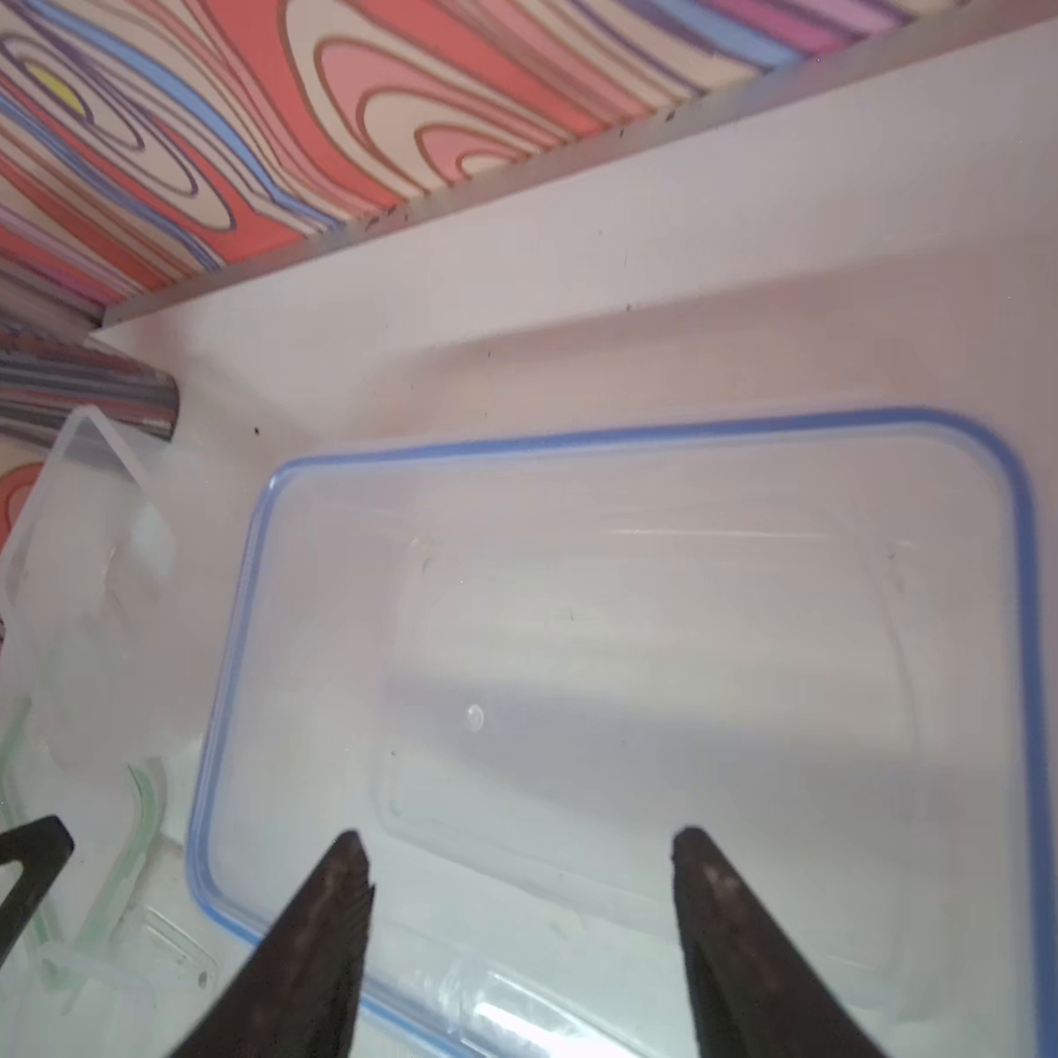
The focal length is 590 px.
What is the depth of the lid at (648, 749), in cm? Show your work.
Actual size ≈ 37.0 cm
Edges: (201, 772), (1041, 729)
Size in pixels = √((1041 − 201)² + (772 − 729)²) = 841 px
Distance from the camera = focal length × actual size / size in pixels = 590 × 37.0 / 841 = 26.0 cm
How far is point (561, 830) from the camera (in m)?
0.229
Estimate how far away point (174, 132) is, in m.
0.371
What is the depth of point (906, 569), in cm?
19.1
